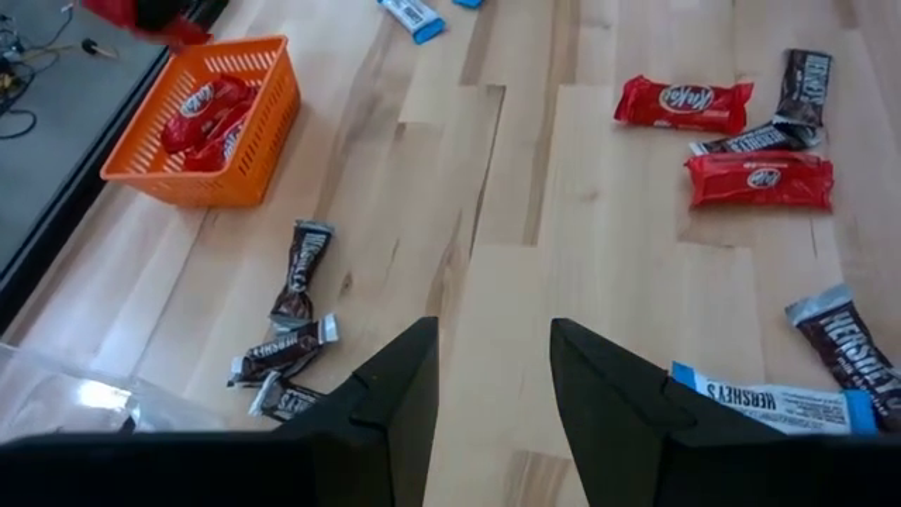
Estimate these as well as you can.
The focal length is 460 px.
1. What is the lateral distance, with direction, from the gripper tips to the dark brown candy bar seen at (805, 82)?
Right by 24.1 centimeters
2. Where is the dark brown candy bar seen at (805, 82) vertically relative to where my hand is pointing, in the wrist camera image?
Up by 6.3 centimeters
3. How far must I push the gripper forward so the fingertips line up with the dark brown candy bar seen at (805, 82)?
25.1 centimeters
